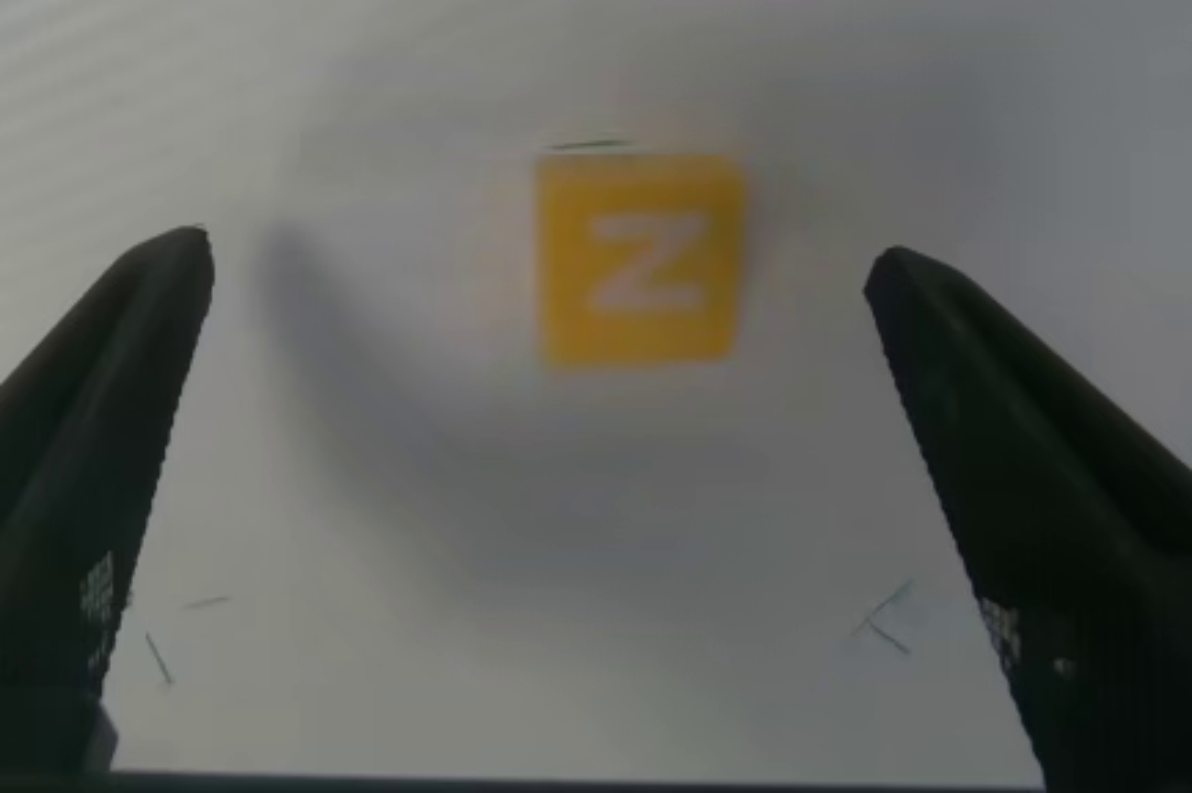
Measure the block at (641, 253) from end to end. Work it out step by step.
True span ≈ 3.2 cm
Edge pixels: (641, 155), (641, 364)
Span in the image = 364 − 155 = 209 px
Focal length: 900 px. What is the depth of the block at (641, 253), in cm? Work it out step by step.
Distance = focal length × true span / span in the image = 900 × 3.2 / 209 = 13.8 cm
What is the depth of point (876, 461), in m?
0.16
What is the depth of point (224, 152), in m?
0.14
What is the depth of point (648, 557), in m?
0.17
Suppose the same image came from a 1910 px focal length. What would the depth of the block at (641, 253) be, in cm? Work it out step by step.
Distance = focal length × true span / span in the image = 1910 × 3.2 / 209 = 29.2 cm
